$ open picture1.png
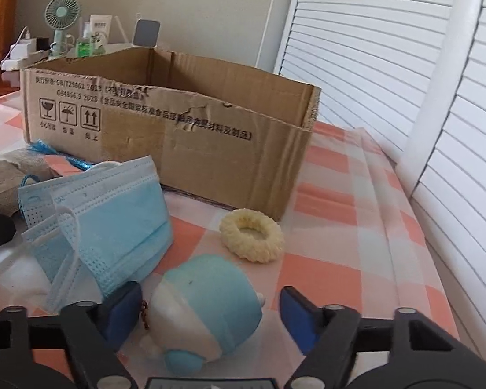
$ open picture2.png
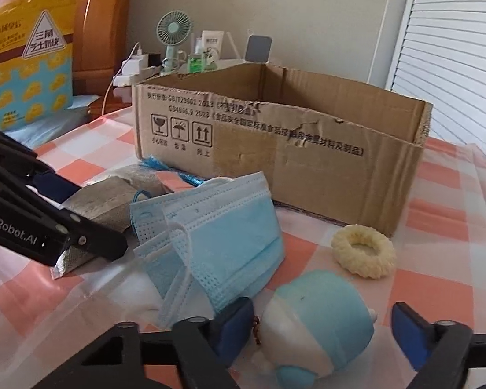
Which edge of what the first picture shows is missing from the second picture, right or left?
right
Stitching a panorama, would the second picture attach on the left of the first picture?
yes
